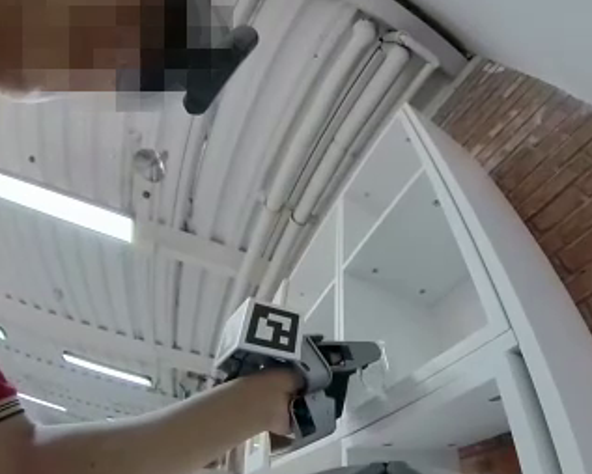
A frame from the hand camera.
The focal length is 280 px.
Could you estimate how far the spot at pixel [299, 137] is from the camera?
138.9 cm

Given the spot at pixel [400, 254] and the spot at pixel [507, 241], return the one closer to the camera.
the spot at pixel [507, 241]

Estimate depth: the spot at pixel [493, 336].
17.1 cm

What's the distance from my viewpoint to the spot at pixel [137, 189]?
215.5 cm

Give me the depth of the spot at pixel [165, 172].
157.8 cm

